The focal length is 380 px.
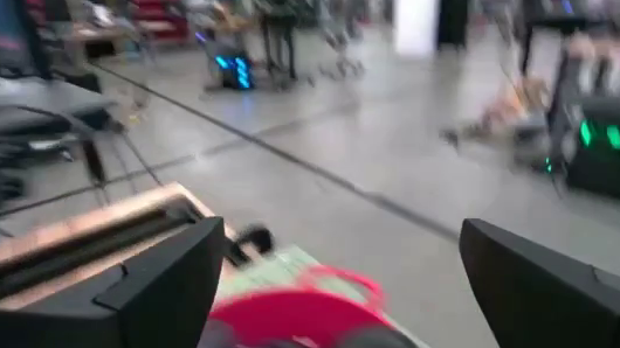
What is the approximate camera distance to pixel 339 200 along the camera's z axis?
7.823 feet

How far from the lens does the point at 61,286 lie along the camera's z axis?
0.546 meters

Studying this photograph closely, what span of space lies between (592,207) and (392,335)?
253.0 centimetres

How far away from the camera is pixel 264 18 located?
4.428 meters

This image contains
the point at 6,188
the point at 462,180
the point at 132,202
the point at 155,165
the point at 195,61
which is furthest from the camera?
the point at 195,61

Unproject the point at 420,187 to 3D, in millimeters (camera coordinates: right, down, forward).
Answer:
(717, 87, 2475)

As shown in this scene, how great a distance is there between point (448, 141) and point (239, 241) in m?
2.866

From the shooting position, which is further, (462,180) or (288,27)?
(288,27)

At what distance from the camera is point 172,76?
18.058 feet

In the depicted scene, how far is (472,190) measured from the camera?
7.907ft

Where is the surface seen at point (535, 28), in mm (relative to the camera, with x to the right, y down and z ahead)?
(1729, -1118, 2892)

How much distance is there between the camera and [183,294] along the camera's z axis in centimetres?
8.1

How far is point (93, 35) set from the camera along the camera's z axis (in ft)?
14.850

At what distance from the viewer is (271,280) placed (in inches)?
13.54

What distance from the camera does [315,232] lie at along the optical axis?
208.1cm

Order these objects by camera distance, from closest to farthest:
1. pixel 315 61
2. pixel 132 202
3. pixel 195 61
pixel 132 202 → pixel 315 61 → pixel 195 61

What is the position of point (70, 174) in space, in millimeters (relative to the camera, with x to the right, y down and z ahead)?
(-1750, 5, 2767)

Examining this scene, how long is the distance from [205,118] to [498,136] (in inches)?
110.97

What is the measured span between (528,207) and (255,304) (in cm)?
237.4

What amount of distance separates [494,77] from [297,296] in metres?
5.300

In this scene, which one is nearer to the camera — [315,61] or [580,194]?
[580,194]

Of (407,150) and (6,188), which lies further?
(407,150)

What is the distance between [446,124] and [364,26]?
2.848m
